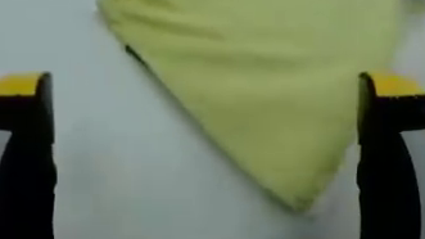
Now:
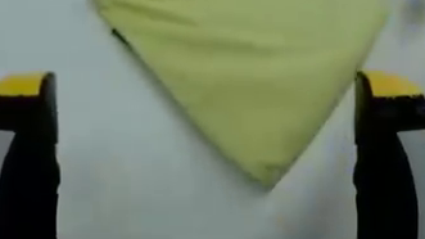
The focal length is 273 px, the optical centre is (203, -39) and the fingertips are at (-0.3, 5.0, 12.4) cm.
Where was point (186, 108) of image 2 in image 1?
[204, 125]
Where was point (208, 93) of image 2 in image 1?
[228, 108]
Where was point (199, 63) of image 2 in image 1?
[222, 81]
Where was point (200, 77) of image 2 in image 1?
[220, 94]
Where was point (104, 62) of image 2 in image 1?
[117, 79]
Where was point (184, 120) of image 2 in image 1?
[202, 137]
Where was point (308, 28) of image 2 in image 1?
[327, 32]
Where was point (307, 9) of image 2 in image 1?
[325, 11]
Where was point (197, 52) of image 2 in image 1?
[219, 68]
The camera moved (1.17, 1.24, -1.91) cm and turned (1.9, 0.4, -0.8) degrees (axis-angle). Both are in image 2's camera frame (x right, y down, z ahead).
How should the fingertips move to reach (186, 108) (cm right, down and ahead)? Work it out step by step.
In image 1: (204, 125)
Lens distortion: too large to triangulate
Depth by eye ≈ 15.7 cm
Right of the camera ≈ -1.1 cm
Down from the camera ≈ 9.4 cm
From the fingertips = (right, down, depth) - fingertips = (-1.1, 9.4, 15.7) - (-0.3, 5.0, 12.4) = (-0.8, 4.4, 3.3) cm
Between the fingers? no
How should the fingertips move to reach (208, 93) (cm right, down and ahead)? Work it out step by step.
In image 1: (228, 108)
Lens distortion: too large to triangulate
Depth by eye ≈ 17.0 cm
Right of the camera ≈ 0.3 cm
Down from the camera ≈ 8.9 cm
From the fingertips = (right, down, depth) - fingertips = (0.3, 8.9, 17.0) - (-0.3, 5.0, 12.4) = (0.6, 3.9, 4.6) cm
Between the fingers? no
